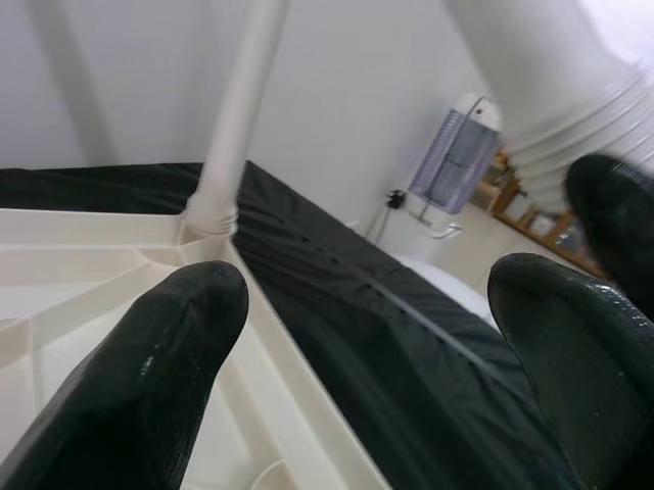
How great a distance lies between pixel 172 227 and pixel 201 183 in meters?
0.053

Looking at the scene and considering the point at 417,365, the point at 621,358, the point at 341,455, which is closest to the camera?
the point at 621,358

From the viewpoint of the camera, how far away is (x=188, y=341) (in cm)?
7.0

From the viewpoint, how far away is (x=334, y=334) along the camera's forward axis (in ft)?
1.399

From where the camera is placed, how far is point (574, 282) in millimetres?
75

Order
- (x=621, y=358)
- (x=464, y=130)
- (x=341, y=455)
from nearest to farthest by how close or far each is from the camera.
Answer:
1. (x=621, y=358)
2. (x=341, y=455)
3. (x=464, y=130)

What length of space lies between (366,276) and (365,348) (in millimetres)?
146

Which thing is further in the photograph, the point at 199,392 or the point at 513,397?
the point at 513,397

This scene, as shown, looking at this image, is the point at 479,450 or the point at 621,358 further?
the point at 479,450

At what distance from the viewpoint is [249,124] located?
1.317 feet

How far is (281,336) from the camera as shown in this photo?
1.162 feet

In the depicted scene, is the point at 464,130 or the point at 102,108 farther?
the point at 464,130

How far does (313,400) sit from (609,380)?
0.277m

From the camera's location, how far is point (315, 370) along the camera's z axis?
14.51 inches

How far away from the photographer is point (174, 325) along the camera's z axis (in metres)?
0.067

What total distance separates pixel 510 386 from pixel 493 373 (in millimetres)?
22

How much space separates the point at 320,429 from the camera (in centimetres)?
29.9

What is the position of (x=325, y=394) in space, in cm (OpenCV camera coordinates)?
(-0.3, 11.8, 31.8)

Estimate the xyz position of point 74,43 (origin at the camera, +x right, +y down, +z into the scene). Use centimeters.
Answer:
(-27.2, -21.0, 44.6)

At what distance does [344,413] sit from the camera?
34.0 centimetres

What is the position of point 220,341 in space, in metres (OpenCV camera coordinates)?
(-0.022, 0.020, 0.084)

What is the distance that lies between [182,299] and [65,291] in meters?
0.306

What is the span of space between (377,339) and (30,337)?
30.6 cm
